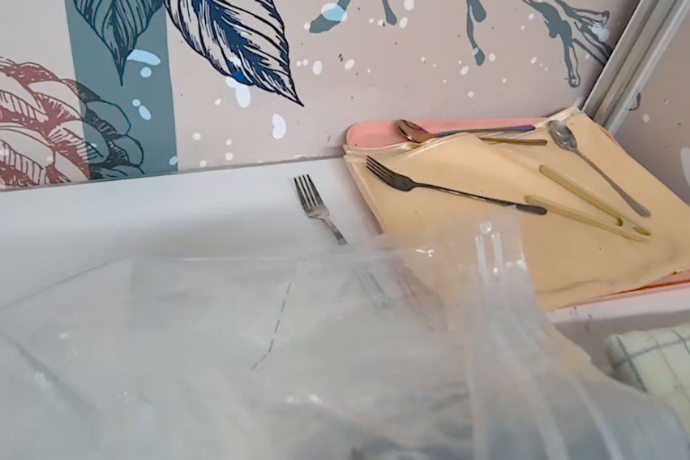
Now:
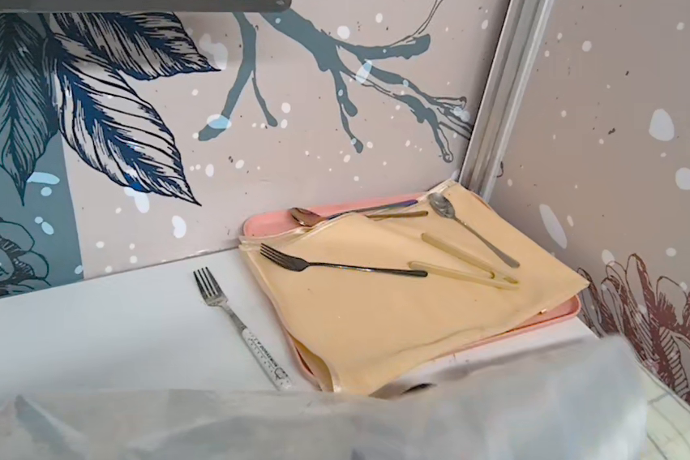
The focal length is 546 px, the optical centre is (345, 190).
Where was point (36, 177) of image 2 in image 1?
[136, 55]
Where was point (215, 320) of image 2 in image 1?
[316, 233]
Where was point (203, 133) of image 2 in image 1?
[316, 24]
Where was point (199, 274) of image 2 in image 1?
[299, 181]
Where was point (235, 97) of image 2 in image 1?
out of view
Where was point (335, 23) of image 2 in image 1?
out of view
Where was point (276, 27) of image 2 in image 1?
out of view
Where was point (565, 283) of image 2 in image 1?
out of view
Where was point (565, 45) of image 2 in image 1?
out of view
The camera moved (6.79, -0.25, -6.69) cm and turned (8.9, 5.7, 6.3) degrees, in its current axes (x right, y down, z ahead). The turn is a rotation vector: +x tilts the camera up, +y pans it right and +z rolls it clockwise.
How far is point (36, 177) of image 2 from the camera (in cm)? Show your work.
In image 1: (136, 55)
Lens distortion: small, but non-square pixels can throw off triangulation
Estimated depth ≈ 56.8 cm
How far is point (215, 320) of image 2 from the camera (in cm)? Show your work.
In image 1: (316, 233)
Lens distortion: small, but non-square pixels can throw off triangulation
Estimated depth ≈ 58.6 cm
